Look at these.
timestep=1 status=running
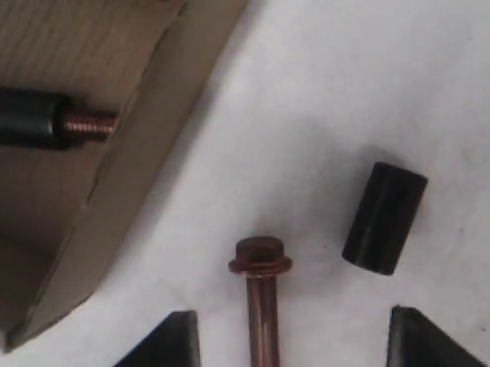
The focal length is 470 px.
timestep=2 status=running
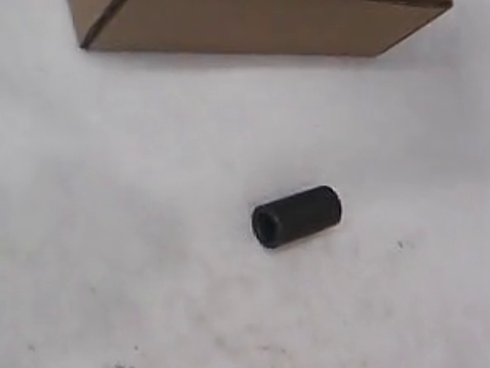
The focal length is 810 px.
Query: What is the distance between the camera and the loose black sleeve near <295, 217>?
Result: 30.9 cm
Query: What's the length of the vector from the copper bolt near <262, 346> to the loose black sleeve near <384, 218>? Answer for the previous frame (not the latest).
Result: 5.5 cm
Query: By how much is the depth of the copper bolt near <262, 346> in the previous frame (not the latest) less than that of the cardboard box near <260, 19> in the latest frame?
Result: 15.2 cm
